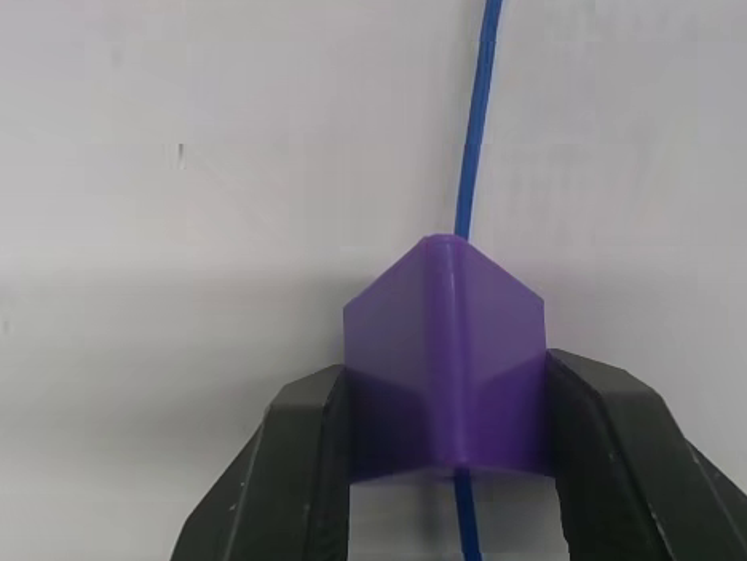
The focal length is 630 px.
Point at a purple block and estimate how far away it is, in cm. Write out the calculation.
Pixel: (444, 370)
Endpoints: (441, 235), (450, 468)
Span in pixels = √((450 − 441)² + (468 − 235)²) = 233 px
Physical span ≈ 3.0 cm
Distance = focal length × physical span / span in pixels = 630 × 3.0 / 233 = 8.1 cm
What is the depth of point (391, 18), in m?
0.118
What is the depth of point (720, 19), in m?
0.110
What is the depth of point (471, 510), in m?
0.097
